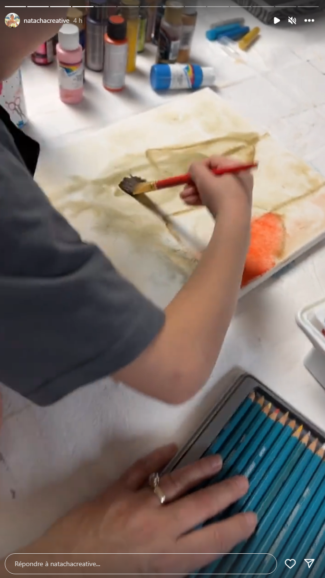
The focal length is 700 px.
Straight-line distance, the colored pencil at (279, 507) to the paintbrush at (176, 181), in cm? Answer: 29.7 cm
how long is the pink paint bottle at (70, 64)
(Unit: cm) Answer: 8.7 cm
How far back from the lens is the colored pencil at (279, 507), in cm? Answer: 52.0 cm
Range to the pink paint bottle at (70, 64), in cm? Answer: 75.5 cm
